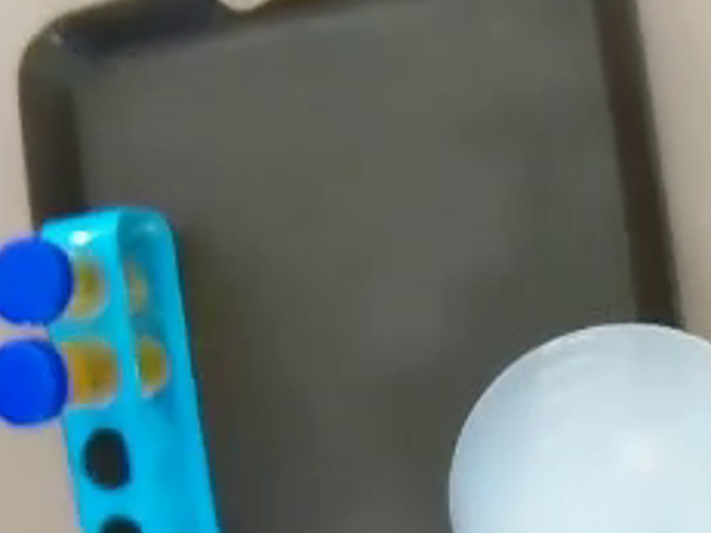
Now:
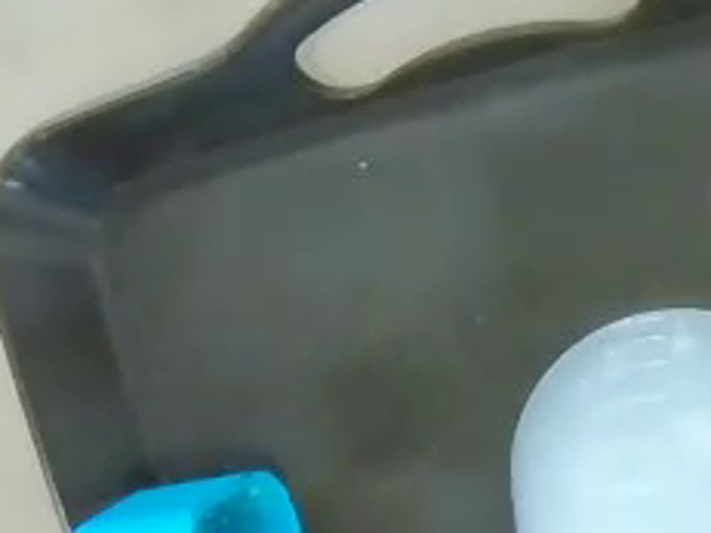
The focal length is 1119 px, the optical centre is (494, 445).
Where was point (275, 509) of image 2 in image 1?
[163, 239]
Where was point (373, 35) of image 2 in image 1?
out of view
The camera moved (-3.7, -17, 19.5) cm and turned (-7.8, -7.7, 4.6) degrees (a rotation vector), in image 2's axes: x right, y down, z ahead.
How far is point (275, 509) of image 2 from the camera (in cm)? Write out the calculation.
In image 1: (163, 239)
Lens distortion: too large to triangulate
Estimated depth ≈ 29.7 cm
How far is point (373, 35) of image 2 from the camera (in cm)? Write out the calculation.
In image 1: out of view, so can't triangulate
Estimated depth ≈ 25.9 cm
